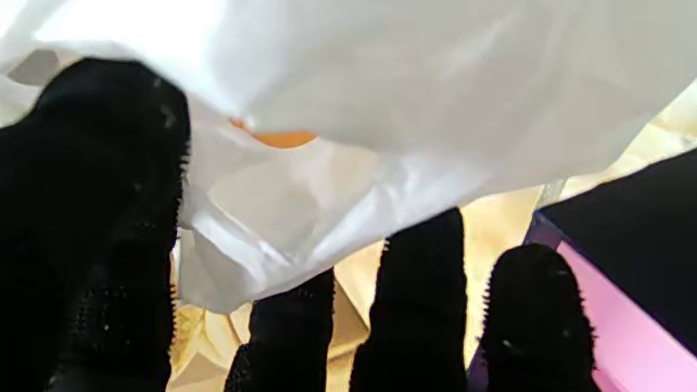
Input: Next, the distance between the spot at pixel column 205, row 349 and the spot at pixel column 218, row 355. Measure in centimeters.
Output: 1.4
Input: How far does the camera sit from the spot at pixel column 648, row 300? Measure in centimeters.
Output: 17.7
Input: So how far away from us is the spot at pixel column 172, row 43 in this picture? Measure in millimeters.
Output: 79
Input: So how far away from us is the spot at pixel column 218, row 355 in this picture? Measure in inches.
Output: 21.2
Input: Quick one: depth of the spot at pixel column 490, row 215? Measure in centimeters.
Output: 34.7
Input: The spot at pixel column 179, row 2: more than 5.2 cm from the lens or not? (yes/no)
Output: yes
